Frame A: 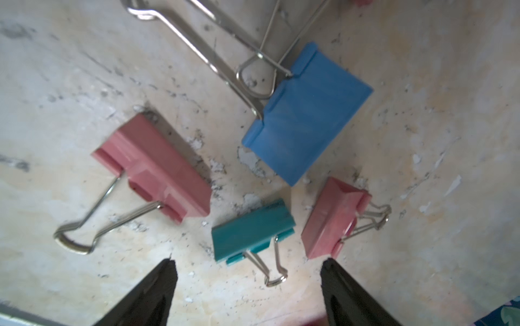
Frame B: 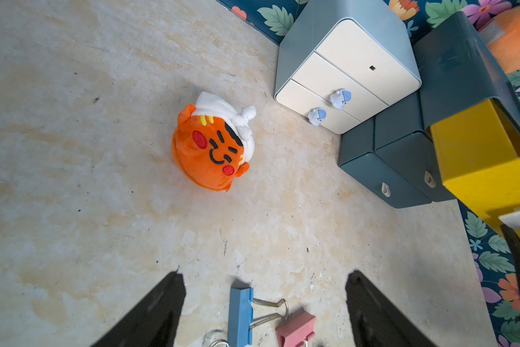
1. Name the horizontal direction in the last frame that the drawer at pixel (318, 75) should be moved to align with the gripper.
Left.
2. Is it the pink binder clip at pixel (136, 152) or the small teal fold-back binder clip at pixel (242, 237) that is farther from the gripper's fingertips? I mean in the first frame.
The pink binder clip.
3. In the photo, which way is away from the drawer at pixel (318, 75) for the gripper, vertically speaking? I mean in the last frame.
Down.
